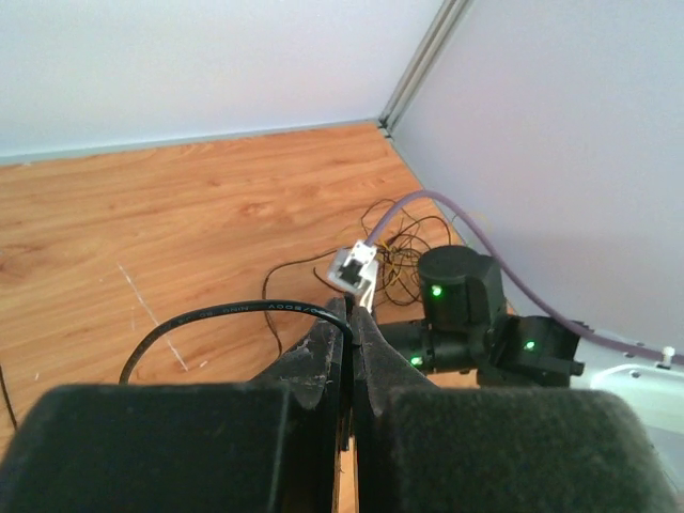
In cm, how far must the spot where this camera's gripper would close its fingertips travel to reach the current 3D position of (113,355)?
42.3

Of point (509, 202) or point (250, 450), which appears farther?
point (509, 202)

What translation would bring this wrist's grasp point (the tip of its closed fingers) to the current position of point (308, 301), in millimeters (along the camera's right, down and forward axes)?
(-57, 41, 454)

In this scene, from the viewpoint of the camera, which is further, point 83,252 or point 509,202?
point 509,202

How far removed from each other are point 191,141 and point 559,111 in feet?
1.98

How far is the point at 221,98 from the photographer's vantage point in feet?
2.18

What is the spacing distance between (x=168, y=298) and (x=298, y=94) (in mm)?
436

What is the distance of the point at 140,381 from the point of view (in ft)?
1.52

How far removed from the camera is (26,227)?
1.660 feet

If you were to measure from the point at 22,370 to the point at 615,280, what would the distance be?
2.696 feet

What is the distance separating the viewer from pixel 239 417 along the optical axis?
0.107 ft

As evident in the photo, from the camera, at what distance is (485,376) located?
37.5cm

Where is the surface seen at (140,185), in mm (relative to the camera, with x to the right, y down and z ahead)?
(-301, -108, 600)

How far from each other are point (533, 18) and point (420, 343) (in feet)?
1.94

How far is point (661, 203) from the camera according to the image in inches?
23.80

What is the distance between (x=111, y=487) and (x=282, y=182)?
703 mm

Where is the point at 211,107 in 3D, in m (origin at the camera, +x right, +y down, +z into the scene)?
(-0.221, -0.245, 0.666)

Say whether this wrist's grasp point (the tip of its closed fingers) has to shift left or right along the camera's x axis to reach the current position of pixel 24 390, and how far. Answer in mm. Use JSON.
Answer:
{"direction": "left", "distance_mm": 329}

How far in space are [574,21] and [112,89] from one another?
0.68m

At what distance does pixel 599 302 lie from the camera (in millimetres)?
711

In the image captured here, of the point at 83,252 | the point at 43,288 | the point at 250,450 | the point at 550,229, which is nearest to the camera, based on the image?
the point at 250,450

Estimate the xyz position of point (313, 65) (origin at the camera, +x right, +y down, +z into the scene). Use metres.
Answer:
(-0.060, -0.334, 0.712)

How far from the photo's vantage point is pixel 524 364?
34.9 cm

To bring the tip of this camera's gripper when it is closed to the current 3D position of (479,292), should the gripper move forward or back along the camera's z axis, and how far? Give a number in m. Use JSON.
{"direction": "forward", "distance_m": 0.197}

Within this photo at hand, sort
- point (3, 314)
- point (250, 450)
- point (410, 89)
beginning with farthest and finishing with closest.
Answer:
point (410, 89), point (3, 314), point (250, 450)

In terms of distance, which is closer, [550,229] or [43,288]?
[43,288]

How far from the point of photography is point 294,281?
613 mm
